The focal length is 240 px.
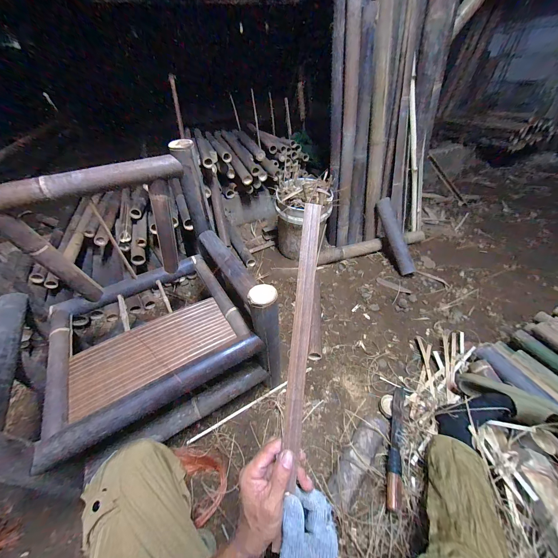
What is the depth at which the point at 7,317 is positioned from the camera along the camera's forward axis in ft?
2.024

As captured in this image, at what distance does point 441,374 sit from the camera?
86.9cm

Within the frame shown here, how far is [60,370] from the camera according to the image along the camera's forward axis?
0.618 m

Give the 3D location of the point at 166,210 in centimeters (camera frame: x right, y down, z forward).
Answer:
(-36.3, -22.1, 77.6)

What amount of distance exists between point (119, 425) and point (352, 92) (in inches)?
57.40

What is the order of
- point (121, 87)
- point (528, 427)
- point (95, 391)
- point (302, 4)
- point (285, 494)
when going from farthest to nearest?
1. point (302, 4)
2. point (121, 87)
3. point (528, 427)
4. point (95, 391)
5. point (285, 494)

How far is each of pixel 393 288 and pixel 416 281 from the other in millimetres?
176

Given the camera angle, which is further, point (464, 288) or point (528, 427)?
point (464, 288)

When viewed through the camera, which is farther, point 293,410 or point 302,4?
point 302,4

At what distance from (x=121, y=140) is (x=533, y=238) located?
2460 mm

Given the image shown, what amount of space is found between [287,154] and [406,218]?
880 mm

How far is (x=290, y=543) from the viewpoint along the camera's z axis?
294mm

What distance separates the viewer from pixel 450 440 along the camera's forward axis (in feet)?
2.104

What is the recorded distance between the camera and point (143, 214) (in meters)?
1.289

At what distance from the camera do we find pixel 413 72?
117.0cm

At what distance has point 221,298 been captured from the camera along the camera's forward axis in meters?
0.778

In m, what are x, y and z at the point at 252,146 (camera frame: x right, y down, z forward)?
(-0.195, -0.983, 1.784)

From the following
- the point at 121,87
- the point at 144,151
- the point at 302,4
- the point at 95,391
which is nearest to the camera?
the point at 95,391

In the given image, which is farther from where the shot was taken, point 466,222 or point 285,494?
point 466,222

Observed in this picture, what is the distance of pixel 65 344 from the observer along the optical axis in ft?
2.214

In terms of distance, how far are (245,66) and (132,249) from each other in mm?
1647

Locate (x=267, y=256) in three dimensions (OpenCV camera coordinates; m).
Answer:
(-0.072, -0.139, 1.465)

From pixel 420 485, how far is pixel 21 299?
1186mm
